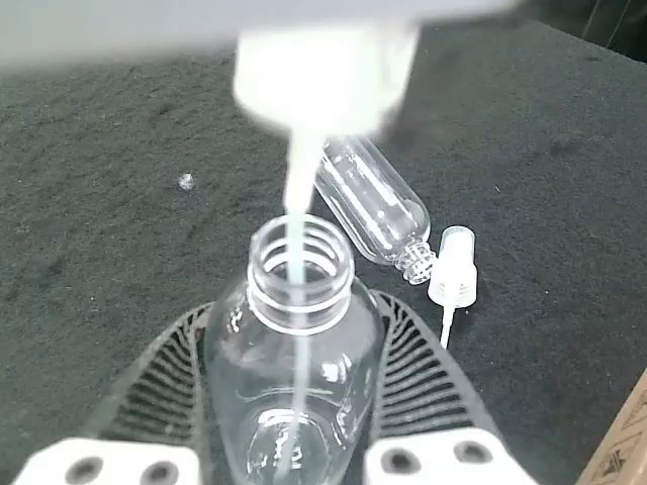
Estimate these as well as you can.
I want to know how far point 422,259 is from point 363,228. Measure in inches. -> 1.4 in
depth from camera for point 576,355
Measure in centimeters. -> 21.5 cm
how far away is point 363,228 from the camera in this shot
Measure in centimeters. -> 24.7 cm
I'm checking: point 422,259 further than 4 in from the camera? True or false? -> true
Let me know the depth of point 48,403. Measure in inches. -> 8.3 in
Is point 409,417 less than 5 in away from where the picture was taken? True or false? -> true
